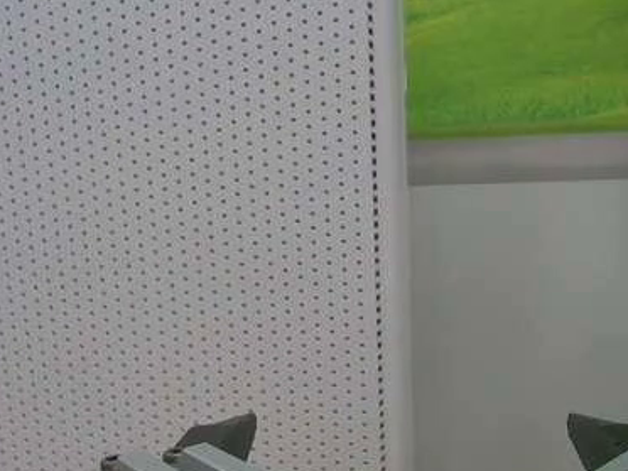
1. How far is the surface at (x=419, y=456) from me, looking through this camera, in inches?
approx. 49.6 in
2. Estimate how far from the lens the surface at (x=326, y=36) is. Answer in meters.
approx. 0.721 m
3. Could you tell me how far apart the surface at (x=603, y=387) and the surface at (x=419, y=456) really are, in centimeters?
approx. 37.5 cm
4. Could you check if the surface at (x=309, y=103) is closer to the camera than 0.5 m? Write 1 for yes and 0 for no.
0
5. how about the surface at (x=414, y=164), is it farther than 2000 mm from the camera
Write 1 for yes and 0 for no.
0
